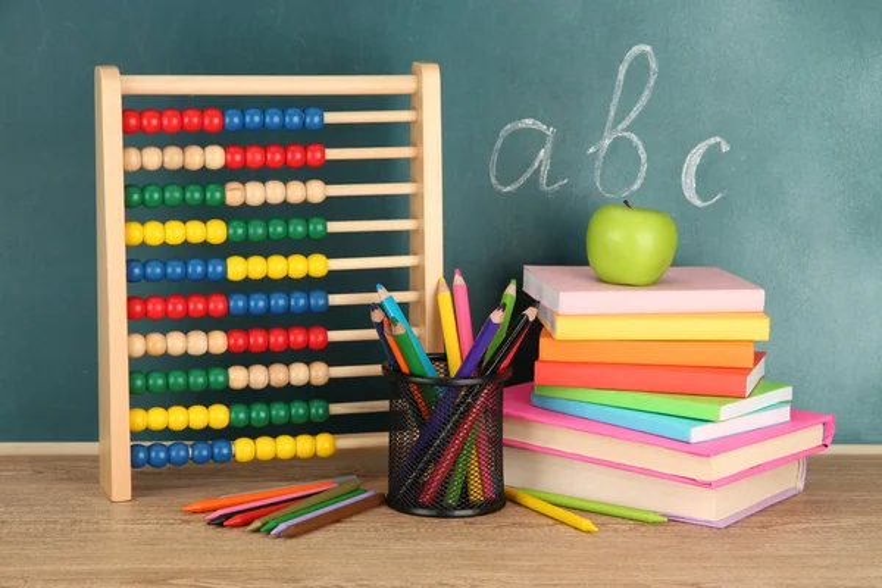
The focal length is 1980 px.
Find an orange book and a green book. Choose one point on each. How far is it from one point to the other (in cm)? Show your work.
Orange book: pixel (654, 378), depth: about 157.0 cm
Green book: pixel (676, 400), depth: about 155.0 cm
Gap across the image: about 2.2 cm
Depth gap = 157.0 - 155.0 = 2.0 cm
Total distance = sqrt(gap across the image^2 + depth gap^2) = sqrt(2.2^2 + 2.0^2) = 3.0 cm
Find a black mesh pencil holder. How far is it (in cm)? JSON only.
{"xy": [446, 443], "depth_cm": 154.3}
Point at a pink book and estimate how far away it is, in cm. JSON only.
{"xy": [641, 299], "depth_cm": 158.6}
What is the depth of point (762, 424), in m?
1.58
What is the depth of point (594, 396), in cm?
157.6
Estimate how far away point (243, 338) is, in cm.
163.6
